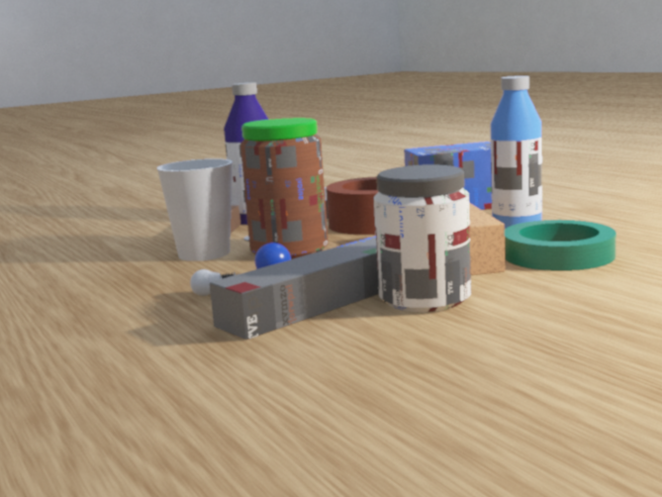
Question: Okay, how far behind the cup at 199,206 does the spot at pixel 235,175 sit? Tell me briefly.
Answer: 6.4 inches.

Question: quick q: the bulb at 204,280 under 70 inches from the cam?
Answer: Yes

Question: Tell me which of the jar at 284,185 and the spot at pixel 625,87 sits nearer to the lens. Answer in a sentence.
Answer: The jar at 284,185 is nearer.

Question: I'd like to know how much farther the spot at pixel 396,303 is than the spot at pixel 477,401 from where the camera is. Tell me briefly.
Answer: 6.5 inches more distance.

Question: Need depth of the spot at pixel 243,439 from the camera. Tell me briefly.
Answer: Approximately 18.4 inches.

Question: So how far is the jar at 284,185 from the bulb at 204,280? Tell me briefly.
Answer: 5.7 inches or so.

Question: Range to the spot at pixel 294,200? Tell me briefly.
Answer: Roughly 32.3 inches.

